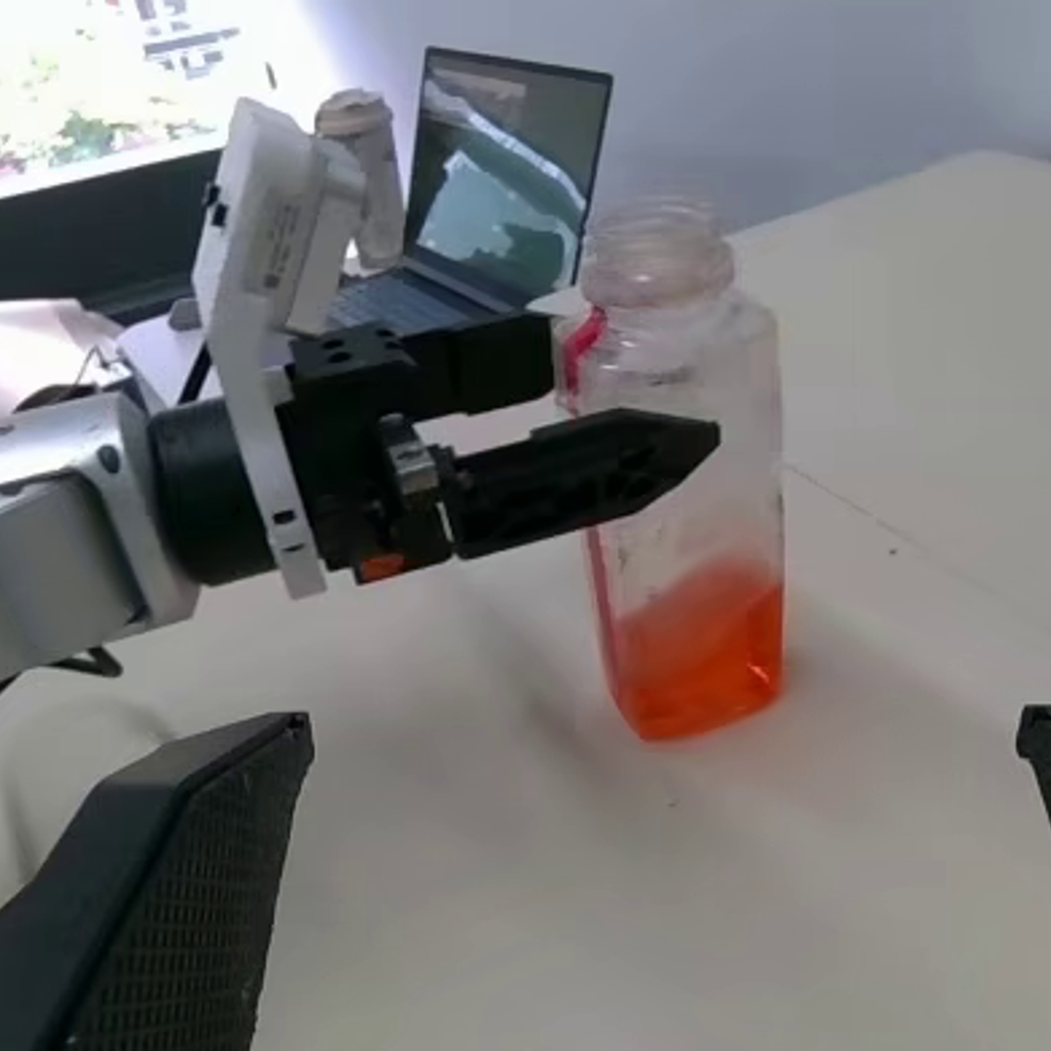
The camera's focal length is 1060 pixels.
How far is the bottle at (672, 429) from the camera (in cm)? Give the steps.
Physical size ≈ 16.1 cm
Edge pixels: (656, 203), (694, 731)
Apparent size = √((694 - 656)² + (731 - 203)²) = 529 px
Depth = focal length · physical size / apparent size = 1060 · 16.1 / 529 = 32.3 cm
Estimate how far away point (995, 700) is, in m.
0.337
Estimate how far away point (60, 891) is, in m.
0.066
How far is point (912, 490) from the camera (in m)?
0.439
